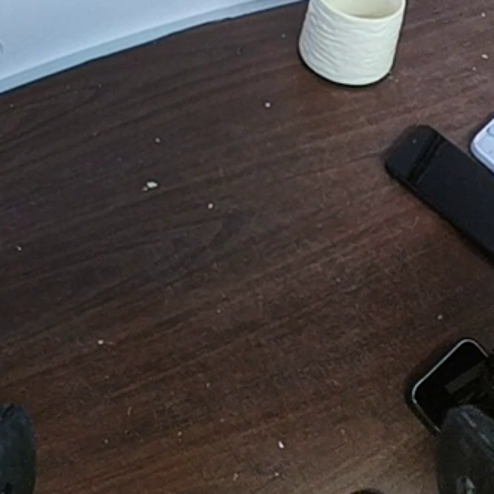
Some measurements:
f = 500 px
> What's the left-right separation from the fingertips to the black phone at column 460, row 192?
20.3 centimetres to the right
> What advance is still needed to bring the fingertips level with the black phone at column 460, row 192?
32.2 centimetres
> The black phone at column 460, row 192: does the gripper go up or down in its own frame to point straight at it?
down
